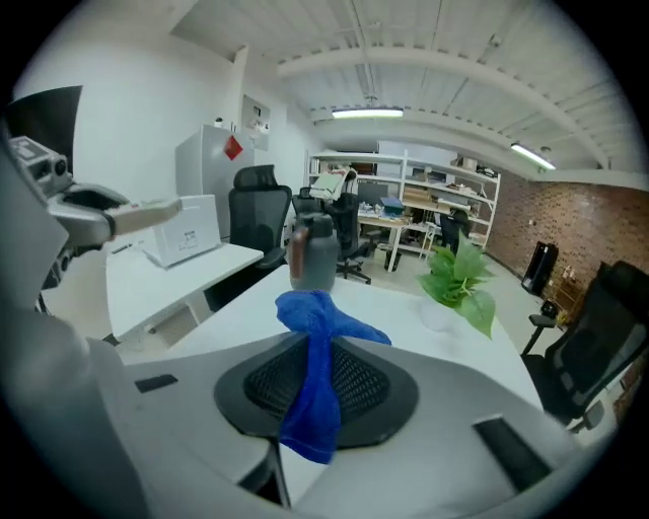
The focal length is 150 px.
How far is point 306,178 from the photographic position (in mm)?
3063

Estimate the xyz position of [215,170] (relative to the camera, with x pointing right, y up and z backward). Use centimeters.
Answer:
(-76.1, 63.1, -90.0)

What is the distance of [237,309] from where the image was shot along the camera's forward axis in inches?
14.02

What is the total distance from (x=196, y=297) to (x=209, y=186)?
910 mm

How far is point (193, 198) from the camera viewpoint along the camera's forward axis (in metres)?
0.505

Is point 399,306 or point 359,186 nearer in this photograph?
point 399,306

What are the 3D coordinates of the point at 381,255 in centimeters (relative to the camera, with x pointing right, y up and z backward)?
(107.5, 2.5, -256.8)

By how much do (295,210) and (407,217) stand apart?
2183 mm

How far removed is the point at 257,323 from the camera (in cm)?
32.2

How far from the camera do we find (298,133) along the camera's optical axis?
2470 millimetres

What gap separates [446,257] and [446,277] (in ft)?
0.173

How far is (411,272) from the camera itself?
7.336 feet

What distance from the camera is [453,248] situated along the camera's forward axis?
1620 mm

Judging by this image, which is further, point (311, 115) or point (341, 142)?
point (341, 142)

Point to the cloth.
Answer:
[316,376]

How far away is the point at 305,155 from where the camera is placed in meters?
2.864

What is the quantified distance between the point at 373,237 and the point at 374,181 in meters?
1.824
